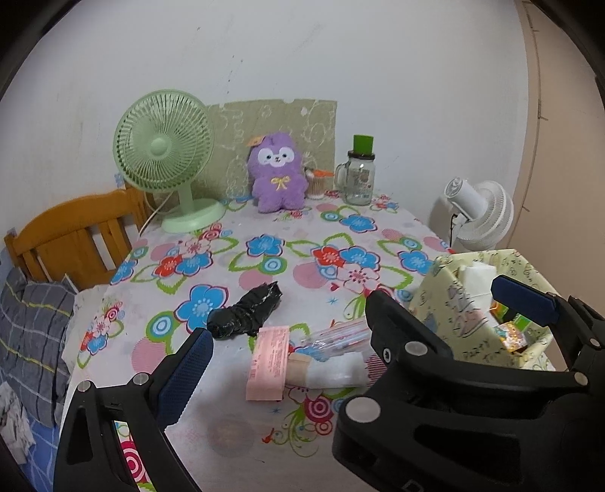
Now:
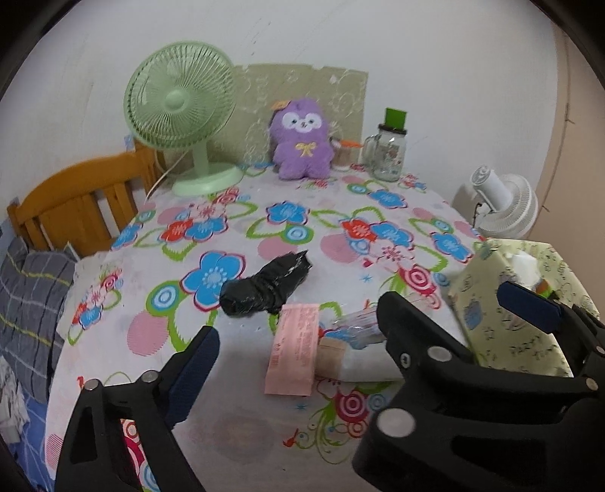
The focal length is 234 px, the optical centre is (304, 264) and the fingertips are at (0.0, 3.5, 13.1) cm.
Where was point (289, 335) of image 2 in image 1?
[264, 352]
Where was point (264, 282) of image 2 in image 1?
[241, 310]
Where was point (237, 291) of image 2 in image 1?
[220, 319]
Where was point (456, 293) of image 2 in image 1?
[416, 307]
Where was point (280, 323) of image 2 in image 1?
[257, 343]
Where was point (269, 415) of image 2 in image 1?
[250, 418]
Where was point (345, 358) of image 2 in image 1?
[310, 370]
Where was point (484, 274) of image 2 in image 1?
[435, 289]
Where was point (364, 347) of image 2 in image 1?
[326, 360]
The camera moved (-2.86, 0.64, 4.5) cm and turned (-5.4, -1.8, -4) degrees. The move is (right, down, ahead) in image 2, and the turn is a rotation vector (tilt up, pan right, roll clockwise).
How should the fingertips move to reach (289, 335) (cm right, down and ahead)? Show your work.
Match in image 1: (264, 352)
Lens distortion: too large to triangulate
Depth ≈ 20.3 cm
Right of the camera ≈ -1.4 cm
Down from the camera ≈ 6.4 cm
From the fingertips = (right, down, depth) − fingertips = (-1.4, 6.4, 20.3) − (0.0, 3.5, 13.1) = (-1.4, 2.9, 7.2) cm
Would the fingertips close on that exact spot? no
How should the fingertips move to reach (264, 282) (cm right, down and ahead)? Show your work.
Match in image 1: (241, 310)
Lens distortion: too large to triangulate
Depth ≈ 22.7 cm
Right of the camera = (x − centre x) × depth ÷ focal length = (264 − 304) × 22.7 ÷ 234 = -3.9 cm
Down from the camera = (y − centre y) × depth ÷ focal length = (282 − 264) × 22.7 ÷ 234 = 1.7 cm
From the fingertips = (right, down, depth) − fingertips = (-3.9, 1.7, 22.7) − (0.0, 3.5, 13.1) = (-3.9, -1.8, 9.6) cm
Would the fingertips close on that exact spot? no
